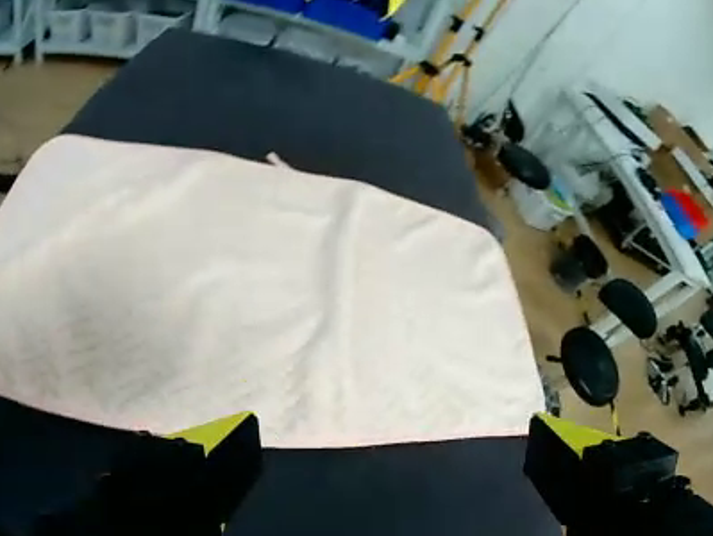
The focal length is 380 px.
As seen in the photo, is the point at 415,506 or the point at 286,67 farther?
the point at 286,67

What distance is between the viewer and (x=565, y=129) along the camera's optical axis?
2.035 m

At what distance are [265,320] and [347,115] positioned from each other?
1.385ft

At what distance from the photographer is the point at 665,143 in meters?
1.797

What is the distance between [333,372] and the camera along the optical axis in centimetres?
34.3

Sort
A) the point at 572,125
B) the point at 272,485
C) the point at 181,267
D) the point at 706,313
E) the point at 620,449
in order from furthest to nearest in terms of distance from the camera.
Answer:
the point at 572,125, the point at 706,313, the point at 181,267, the point at 272,485, the point at 620,449

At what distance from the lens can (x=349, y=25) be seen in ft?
5.119

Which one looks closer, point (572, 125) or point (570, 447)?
point (570, 447)

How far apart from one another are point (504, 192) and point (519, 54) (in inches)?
34.14

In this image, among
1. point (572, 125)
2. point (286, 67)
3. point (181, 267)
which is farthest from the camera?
point (572, 125)

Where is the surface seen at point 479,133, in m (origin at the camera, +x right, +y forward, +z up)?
(0.754, 2.176, 0.862)

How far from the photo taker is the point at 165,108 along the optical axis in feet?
1.574

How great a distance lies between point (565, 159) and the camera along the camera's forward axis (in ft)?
7.233

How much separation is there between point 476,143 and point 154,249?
86.39 inches

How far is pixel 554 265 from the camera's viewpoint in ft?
5.836

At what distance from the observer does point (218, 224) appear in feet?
1.333

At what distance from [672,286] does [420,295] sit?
4.629 feet

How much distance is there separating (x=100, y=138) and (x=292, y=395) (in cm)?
42.3

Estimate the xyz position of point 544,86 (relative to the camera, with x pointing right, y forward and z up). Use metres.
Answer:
(1.125, 1.939, 1.158)

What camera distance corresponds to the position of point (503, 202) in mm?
1993

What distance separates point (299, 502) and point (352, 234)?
0.307 metres

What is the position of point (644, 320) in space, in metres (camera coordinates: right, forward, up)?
(0.964, 0.990, -0.165)

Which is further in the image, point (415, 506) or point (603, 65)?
point (603, 65)
